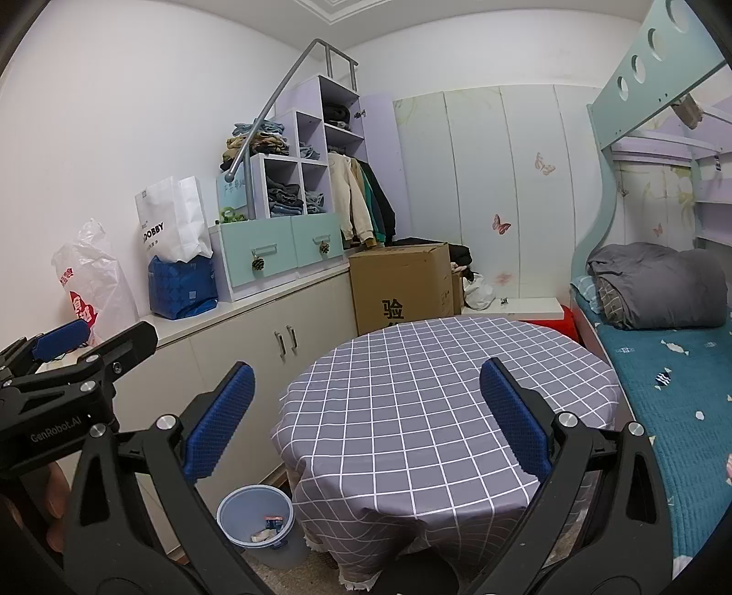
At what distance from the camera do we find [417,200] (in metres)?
1.900

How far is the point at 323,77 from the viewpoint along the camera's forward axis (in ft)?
4.689

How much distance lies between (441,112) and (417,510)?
209.3 cm

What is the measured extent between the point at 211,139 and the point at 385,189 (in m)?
1.205

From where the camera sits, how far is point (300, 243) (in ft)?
4.210

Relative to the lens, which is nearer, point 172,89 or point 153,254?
point 153,254

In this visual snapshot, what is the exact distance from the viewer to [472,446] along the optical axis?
0.920 ft

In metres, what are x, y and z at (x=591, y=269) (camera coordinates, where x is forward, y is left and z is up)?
(1.310, -1.355, 0.077)

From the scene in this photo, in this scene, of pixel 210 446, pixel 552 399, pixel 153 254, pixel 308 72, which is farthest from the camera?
pixel 308 72

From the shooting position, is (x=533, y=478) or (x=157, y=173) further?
(x=157, y=173)

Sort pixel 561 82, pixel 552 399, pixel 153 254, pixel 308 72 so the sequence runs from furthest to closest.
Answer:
pixel 308 72 → pixel 561 82 → pixel 153 254 → pixel 552 399

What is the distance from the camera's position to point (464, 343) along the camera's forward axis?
57.3cm

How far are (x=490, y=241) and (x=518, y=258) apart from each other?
21.8cm

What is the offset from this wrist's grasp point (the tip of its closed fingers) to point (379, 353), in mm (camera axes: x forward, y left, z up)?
(464, -21, -117)

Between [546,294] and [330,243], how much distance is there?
143.3cm

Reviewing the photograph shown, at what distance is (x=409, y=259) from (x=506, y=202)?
89.9 centimetres

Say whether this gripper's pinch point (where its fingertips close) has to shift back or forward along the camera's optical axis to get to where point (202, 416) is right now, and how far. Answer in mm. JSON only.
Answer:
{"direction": "back", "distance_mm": 60}

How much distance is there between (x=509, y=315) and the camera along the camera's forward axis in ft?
4.838

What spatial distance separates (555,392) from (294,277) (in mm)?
1139

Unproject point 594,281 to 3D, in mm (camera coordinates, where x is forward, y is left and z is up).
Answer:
(1258, -1323, 4)

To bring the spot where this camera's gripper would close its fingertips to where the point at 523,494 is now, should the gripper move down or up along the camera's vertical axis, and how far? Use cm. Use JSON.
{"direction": "down", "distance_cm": 17.8}

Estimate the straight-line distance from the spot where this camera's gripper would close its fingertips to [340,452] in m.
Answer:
0.253

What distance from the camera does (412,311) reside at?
1.323 meters

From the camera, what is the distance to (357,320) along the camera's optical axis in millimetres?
1474

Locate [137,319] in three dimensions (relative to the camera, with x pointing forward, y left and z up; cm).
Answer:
(68.3, 75.9, -12.4)

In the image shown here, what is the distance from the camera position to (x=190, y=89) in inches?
39.74

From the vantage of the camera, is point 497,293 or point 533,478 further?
point 497,293
